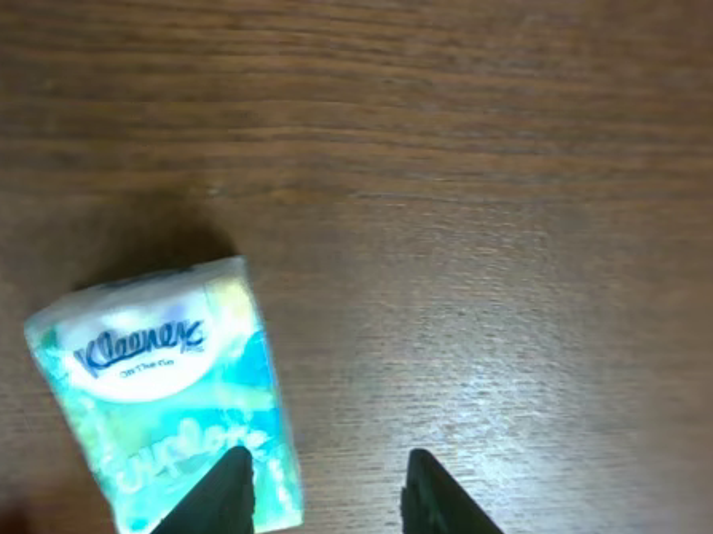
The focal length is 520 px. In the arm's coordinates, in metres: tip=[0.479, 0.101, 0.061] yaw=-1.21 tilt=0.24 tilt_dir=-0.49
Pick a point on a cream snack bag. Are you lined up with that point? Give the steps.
Cream snack bag: at (150, 353)
Going straight down, the gripper lands at: (285, 340)
Error right in the picture ≈ -0.034 m
Error up in the picture ≈ 0.011 m, after correcting for the viewing angle (in raw pixels, the point is below the landing spot)
Picture right, in the arm's axes = (cos(yaw), sin(yaw)) = (cos(-1.21), sin(-1.21)) = (0.353, -0.936)
Picture up, in the arm's axes = (-sin(yaw), cos(yaw)) = (0.936, 0.353)
Move = error right × picture right + error up × picture up = -0.034 × (0.353, -0.936) + 0.011 × (0.936, 0.353) = (-0.002, 0.036) m
Target = tip + move = (0.479, 0.101) + (-0.002, 0.036) = (0.477, 0.137) m
Distance to move = √((-0.002)² + 0.036²) = 0.036 m
Lined up (within 0.02 m)? 0.036 ≥ 0.02, so no
